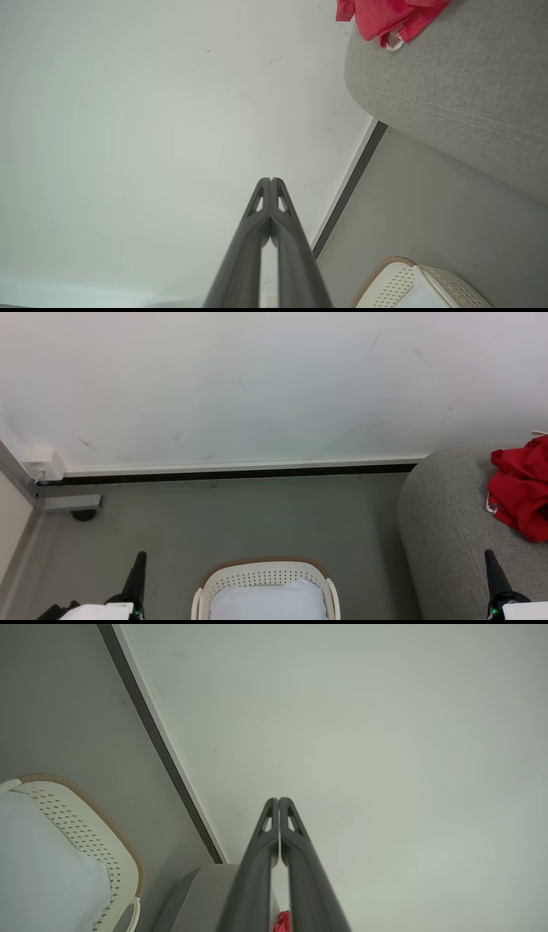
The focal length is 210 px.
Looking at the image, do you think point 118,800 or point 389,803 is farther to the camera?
point 389,803

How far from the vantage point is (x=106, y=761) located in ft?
1.73

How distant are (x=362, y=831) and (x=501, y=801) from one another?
0.47 meters

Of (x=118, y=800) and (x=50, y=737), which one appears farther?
(x=118, y=800)

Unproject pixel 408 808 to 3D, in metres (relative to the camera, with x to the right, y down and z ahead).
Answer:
(0.479, 0.108, 0.731)

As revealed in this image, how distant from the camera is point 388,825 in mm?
776

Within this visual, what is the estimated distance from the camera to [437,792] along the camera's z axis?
687 millimetres

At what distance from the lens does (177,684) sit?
0.59 meters

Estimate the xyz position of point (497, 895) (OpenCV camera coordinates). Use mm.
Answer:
(1095, 576, 929)

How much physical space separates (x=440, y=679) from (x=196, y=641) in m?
0.63

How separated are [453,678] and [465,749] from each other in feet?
0.73

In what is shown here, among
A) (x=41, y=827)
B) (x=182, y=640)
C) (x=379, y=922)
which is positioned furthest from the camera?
(x=379, y=922)

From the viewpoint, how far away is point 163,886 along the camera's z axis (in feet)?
2.15

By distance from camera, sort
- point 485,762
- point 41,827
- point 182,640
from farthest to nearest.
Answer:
1. point 485,762
2. point 182,640
3. point 41,827

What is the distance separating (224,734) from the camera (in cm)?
65.8

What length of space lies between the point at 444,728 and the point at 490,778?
0.26 m

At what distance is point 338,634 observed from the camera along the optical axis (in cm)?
50.3

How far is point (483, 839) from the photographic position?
0.76 m

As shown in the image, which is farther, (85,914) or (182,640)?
(182,640)

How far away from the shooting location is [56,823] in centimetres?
35.1

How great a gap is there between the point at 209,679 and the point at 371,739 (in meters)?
0.49

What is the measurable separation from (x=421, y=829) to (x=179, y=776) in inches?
36.40

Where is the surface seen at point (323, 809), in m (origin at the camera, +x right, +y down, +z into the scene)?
(0.180, 0.116, 0.767)
